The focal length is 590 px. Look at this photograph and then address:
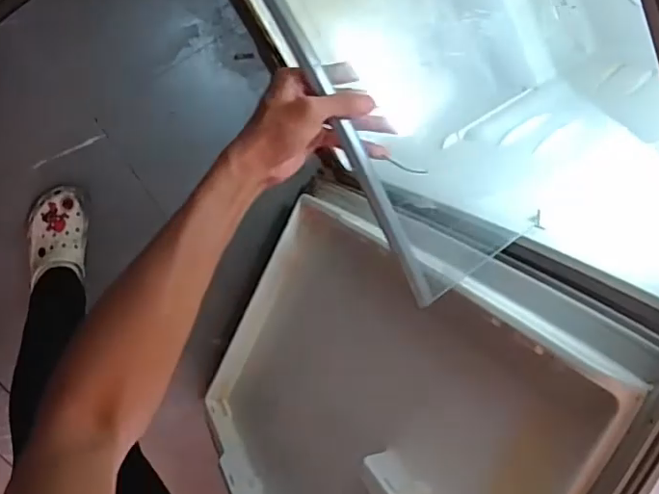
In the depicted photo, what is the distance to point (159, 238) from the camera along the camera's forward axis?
0.419 m

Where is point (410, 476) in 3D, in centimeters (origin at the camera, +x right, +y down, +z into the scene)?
(8.9, 24.4, 59.5)

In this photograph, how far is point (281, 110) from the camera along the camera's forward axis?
18.04 inches

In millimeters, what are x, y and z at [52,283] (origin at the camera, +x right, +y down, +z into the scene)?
(-483, 51, 953)

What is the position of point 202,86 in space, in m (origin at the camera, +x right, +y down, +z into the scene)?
(-0.221, -0.292, 1.018)

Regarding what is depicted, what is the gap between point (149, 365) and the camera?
1.217 ft

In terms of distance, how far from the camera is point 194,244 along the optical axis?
420 millimetres

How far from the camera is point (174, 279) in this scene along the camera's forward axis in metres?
0.403

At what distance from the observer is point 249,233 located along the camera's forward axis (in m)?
1.193

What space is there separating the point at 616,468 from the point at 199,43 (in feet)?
3.070

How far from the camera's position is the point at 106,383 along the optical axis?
13.71 inches

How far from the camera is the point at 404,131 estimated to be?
1.014 m

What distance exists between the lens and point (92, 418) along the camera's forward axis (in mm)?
334
